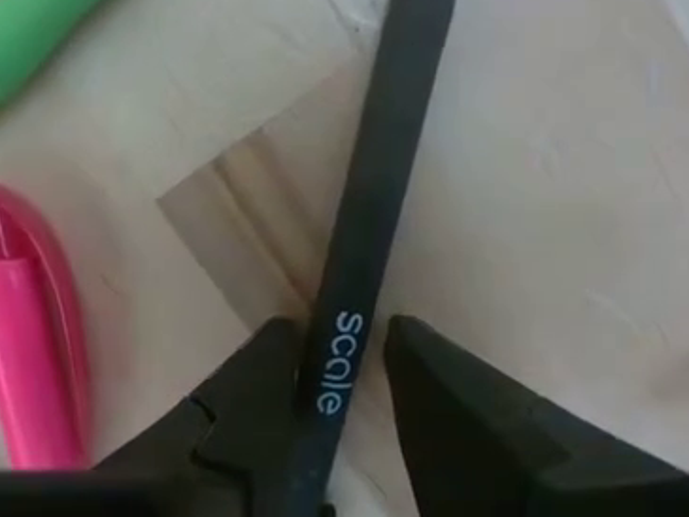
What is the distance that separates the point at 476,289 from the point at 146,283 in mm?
58

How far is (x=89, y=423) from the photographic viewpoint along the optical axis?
10.9 centimetres

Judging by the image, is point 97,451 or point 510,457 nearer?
point 510,457

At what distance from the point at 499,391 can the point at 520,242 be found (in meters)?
0.036

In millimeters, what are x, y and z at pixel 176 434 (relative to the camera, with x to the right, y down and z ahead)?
(-18, 19, 65)

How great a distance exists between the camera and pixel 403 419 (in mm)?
99

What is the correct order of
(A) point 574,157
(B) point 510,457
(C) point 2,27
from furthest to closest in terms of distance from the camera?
(A) point 574,157 → (C) point 2,27 → (B) point 510,457

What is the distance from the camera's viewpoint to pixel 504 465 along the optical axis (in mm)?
66

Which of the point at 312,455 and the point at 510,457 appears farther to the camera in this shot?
the point at 312,455

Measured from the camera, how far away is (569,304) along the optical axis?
112 mm

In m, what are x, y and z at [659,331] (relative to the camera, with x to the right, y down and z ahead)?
(0.056, 0.013, 0.115)

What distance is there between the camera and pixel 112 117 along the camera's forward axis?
99 mm

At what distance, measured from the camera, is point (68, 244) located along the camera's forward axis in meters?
0.103

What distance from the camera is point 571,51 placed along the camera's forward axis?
4.01 inches

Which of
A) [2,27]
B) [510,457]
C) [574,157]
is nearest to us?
[510,457]

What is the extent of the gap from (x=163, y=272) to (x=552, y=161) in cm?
6.9

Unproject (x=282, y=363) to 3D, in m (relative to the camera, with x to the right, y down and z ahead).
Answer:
(-0.009, 0.015, 0.088)

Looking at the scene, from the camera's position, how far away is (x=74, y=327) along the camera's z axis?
10.2 cm

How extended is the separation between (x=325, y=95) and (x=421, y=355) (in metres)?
0.044

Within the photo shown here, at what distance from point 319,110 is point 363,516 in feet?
0.251

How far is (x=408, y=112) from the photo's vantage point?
9.5 cm

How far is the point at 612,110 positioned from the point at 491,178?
22 mm
